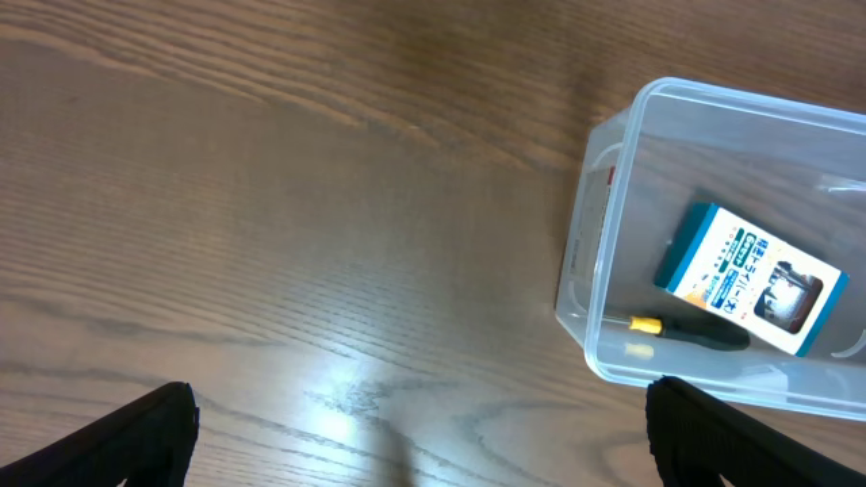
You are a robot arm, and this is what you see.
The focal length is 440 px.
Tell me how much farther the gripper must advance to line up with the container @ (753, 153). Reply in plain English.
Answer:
About 29 cm.
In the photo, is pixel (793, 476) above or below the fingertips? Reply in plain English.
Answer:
In the photo, pixel (793, 476) is below the fingertips.
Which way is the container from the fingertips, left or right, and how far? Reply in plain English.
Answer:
About 26 cm right.
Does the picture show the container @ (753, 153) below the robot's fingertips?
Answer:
No.
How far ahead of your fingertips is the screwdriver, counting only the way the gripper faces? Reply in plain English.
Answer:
I'd say 23 cm.
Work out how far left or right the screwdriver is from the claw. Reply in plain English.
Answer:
From here, 23 cm right.
